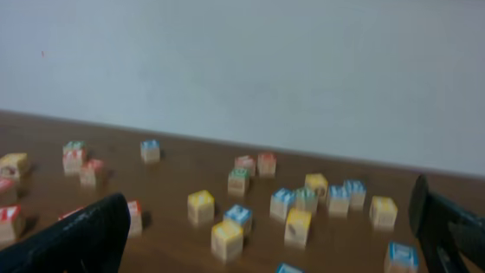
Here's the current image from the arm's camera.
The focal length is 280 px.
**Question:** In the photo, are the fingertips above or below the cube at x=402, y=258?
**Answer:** above

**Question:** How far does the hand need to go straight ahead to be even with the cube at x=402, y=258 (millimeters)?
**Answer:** 158 mm

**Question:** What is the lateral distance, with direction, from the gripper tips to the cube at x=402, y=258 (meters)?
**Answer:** right: 0.158 m

